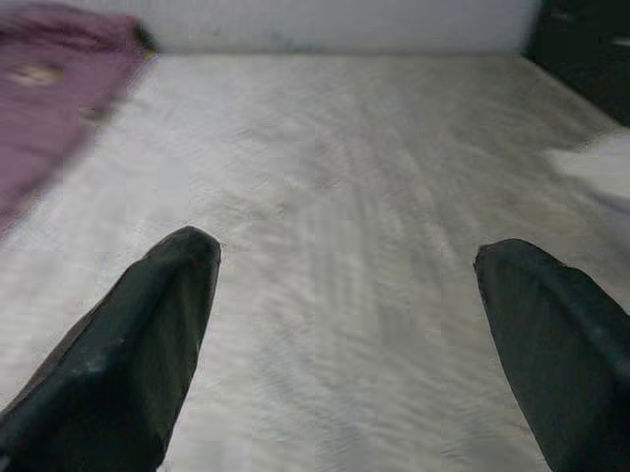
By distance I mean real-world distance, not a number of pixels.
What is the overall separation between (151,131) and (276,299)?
1.899ft

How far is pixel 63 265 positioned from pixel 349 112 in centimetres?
71.0

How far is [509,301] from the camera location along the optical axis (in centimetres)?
8.9

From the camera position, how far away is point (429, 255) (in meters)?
0.644

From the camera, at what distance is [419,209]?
2.397ft

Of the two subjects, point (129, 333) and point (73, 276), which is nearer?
point (129, 333)

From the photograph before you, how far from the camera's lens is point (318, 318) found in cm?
55.1

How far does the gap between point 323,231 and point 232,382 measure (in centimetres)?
29.4

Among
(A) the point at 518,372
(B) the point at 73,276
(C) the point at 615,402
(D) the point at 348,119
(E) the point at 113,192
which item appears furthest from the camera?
(D) the point at 348,119

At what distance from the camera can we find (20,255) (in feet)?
2.072

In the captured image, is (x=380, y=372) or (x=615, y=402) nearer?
(x=615, y=402)

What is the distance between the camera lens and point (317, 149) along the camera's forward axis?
87.6 centimetres

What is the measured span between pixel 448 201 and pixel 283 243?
32.5 centimetres

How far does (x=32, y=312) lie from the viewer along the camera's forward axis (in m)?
0.552

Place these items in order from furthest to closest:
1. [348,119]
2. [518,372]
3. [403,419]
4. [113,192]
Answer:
[348,119]
[113,192]
[403,419]
[518,372]

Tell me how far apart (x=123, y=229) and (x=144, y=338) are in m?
0.687

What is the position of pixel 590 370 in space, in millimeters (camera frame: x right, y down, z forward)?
(43, 22, 63)

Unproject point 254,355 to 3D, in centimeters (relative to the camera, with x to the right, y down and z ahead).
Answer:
(-7.7, 15.5, 50.6)

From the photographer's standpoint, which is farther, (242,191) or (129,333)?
(242,191)

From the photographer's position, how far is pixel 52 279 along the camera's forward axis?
59.5cm

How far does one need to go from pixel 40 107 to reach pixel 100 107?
0.127 metres

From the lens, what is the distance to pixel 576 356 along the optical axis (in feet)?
0.218

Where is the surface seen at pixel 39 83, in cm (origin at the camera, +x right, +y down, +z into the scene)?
(-70.5, -38.2, 102.7)
